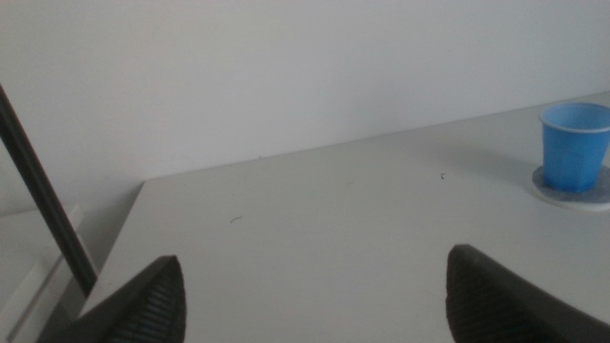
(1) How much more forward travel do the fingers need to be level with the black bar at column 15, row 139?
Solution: 11.4in from the fingertips.
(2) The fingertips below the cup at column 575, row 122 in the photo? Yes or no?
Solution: Yes.
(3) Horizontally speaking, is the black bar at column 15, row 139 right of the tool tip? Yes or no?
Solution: no
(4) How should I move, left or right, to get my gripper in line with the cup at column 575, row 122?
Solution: Looks like right.
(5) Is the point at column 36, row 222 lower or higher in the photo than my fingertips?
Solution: The point at column 36, row 222 is higher in the photo.
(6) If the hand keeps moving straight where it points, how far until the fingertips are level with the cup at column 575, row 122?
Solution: The cup at column 575, row 122: 13.6in.
